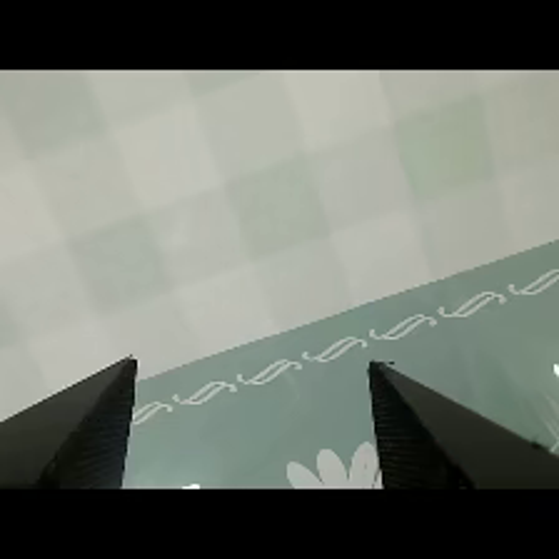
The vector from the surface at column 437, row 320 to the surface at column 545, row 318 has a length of 2.1 in.
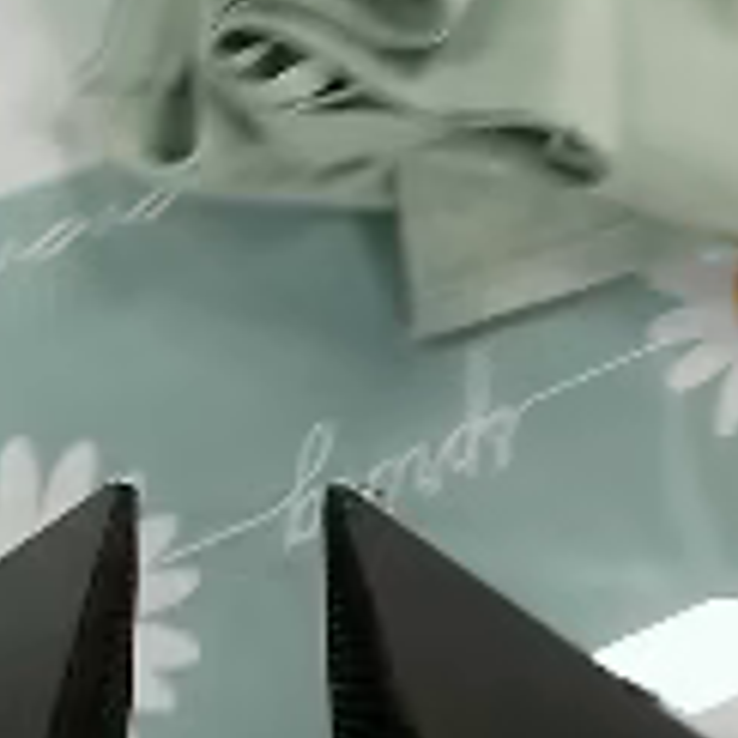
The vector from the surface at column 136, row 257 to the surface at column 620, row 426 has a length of 7.6 in.
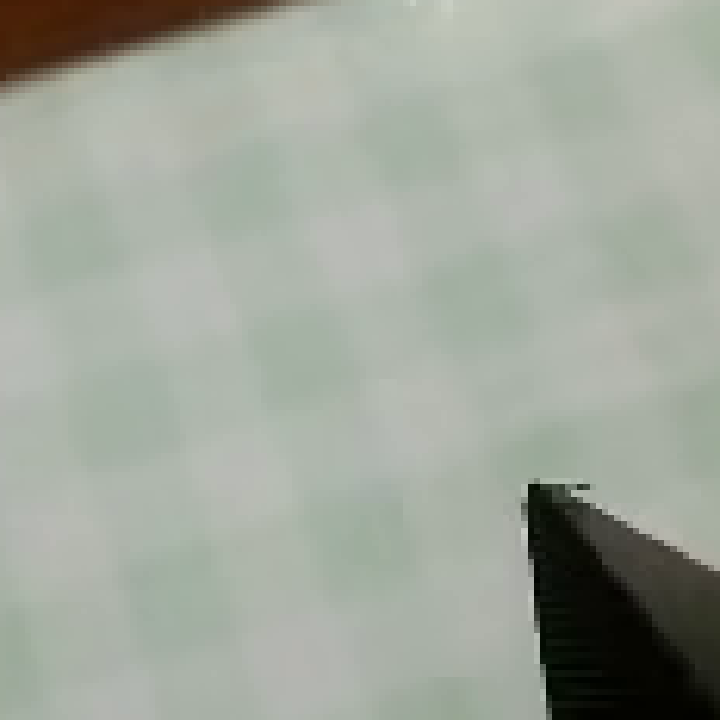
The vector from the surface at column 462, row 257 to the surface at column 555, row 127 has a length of 2.9 in.
